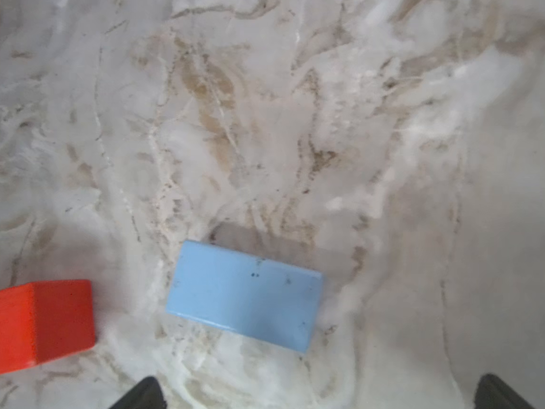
In the real world, how long is the light blue brick located at (x=244, y=296)?
1. 17.9 cm
2. 6.1 cm
3. 10.5 cm
2. 6.1 cm
